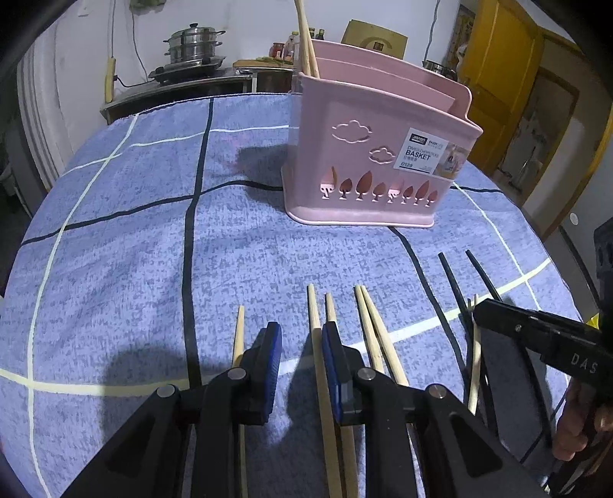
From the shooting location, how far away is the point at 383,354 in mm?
127

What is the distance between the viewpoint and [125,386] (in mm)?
91

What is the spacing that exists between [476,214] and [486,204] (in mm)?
59

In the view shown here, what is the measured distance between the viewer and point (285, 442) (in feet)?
0.306

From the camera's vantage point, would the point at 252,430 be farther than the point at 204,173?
No

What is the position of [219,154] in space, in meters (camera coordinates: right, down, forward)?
(-0.095, -0.127, 0.230)

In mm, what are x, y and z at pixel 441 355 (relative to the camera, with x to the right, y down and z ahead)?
(91, 57, 128)

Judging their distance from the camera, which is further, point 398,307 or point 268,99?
point 268,99

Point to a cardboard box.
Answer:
[373, 38]

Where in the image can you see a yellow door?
(498, 57)

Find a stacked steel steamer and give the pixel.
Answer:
(193, 41)

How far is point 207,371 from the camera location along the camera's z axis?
10.8cm

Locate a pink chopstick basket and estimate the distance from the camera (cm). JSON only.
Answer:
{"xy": [345, 153], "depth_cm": 13.9}

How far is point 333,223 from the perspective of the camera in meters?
0.181

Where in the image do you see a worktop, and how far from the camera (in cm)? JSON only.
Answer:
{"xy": [134, 229], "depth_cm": 15.1}

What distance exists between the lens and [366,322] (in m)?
0.135

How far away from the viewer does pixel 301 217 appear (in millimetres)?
180

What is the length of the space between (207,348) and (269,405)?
0.058m

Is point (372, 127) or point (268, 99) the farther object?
point (268, 99)

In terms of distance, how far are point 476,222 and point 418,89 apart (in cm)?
17.1

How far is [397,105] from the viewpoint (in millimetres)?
109

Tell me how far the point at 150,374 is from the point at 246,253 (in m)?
0.098
